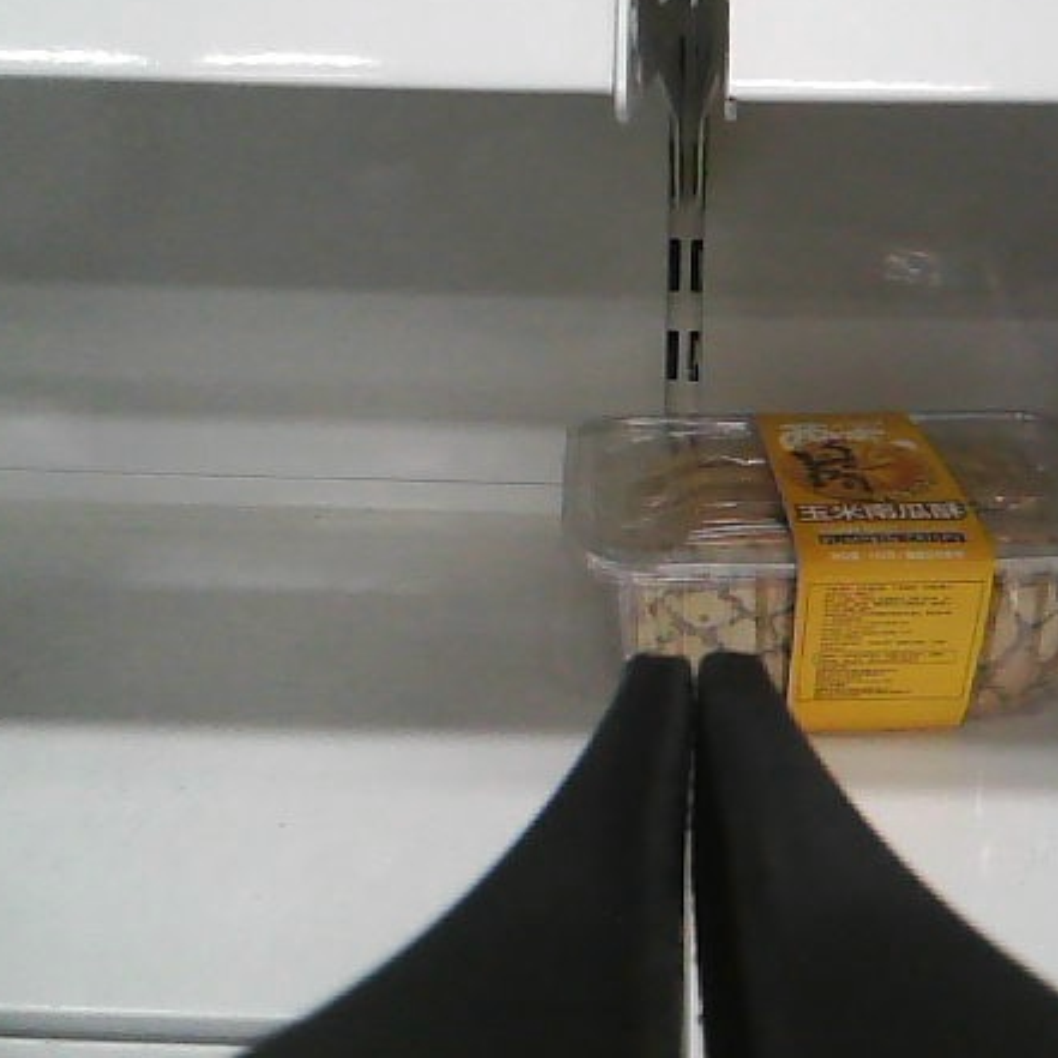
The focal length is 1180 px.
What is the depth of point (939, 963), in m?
0.067
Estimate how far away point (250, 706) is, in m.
0.491
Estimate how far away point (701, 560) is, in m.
0.435
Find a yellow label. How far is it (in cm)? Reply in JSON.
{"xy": [855, 557], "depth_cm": 43.3}
